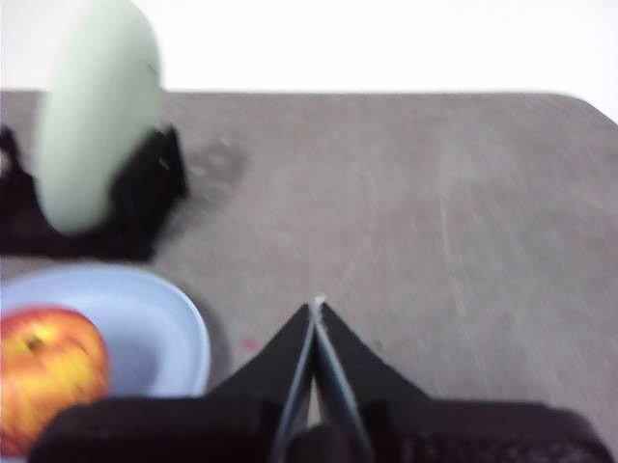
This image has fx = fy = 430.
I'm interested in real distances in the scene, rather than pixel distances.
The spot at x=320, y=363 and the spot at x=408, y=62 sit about 65.4 cm from each other.
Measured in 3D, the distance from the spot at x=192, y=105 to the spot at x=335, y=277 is 43.2 cm.
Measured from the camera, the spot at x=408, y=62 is 67.7 cm away.
